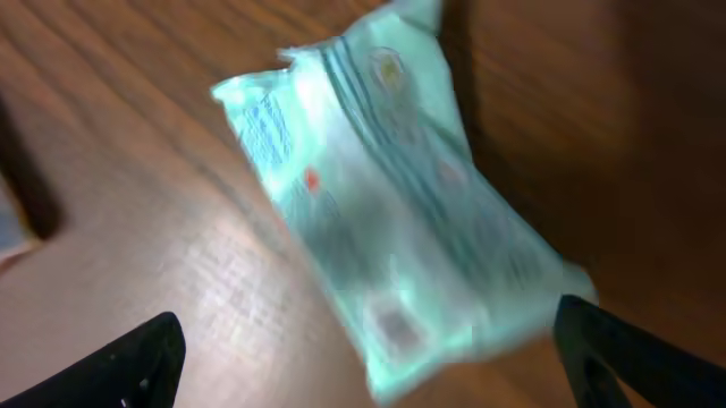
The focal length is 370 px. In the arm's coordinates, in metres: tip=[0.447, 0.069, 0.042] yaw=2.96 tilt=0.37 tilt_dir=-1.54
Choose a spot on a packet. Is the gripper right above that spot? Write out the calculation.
Packet: pixel (445, 279)
Going straight down, the gripper lands at: (368, 291)
Offset right in the picture ≈ 0.026 m
Offset up in the picture ≈ 0.007 m
Picture right, in the arm's axes = (cos(yaw), sin(yaw)) = (cos(2.96), sin(2.96)) = (-0.984, 0.181)
Picture up, in the arm's axes = (-sin(yaw), cos(yaw)) = (-0.181, -0.984)
Move = offset right * picture right + offset up * picture up = 0.026 * (-0.984, 0.181) + 0.007 * (-0.181, -0.984) = (-0.027, -0.002) m
New position = tip + move = (0.447, 0.069) + (-0.027, -0.002) = (0.420, 0.067) m
Length of the move = sqrt((-0.027)^2 + (-0.002)^2) = 0.027 m
Lined up (within 0.02 m)? 0.027 >= 0.02, so no
